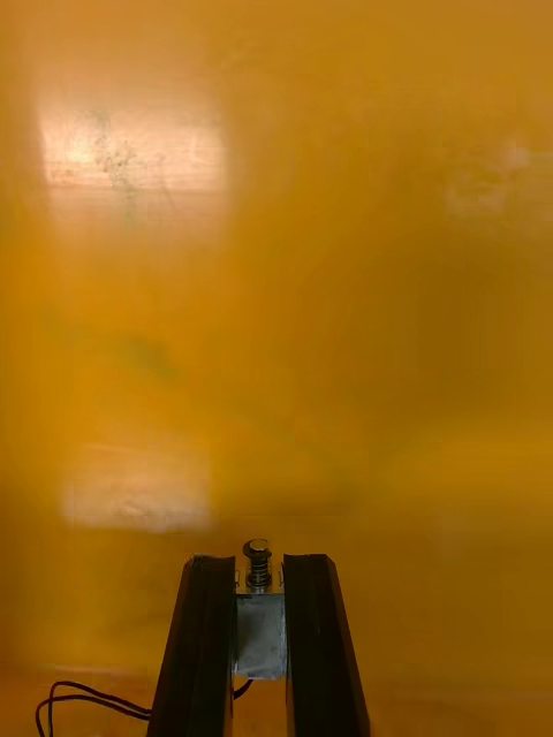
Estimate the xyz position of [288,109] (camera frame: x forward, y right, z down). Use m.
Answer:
(0.088, 0.005, -0.048)

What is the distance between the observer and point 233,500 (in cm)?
11.3

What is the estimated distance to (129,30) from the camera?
0.084m

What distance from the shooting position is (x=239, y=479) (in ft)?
0.365

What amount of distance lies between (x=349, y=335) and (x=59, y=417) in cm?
7.0

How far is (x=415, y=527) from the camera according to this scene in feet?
0.377

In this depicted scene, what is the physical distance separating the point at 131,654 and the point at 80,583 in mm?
28

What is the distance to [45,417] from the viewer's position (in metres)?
0.107

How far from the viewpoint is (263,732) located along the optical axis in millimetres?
123

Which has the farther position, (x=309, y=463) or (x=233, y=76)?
(x=309, y=463)

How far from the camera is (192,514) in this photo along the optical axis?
114mm

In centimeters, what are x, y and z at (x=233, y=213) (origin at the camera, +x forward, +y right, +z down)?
(9.3, -0.7, -3.0)

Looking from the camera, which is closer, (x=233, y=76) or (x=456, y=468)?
(x=233, y=76)

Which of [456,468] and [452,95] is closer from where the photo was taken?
[452,95]

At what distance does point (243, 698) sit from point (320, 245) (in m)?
0.128

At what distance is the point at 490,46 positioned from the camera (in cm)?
8.4

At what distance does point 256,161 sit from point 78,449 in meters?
0.078
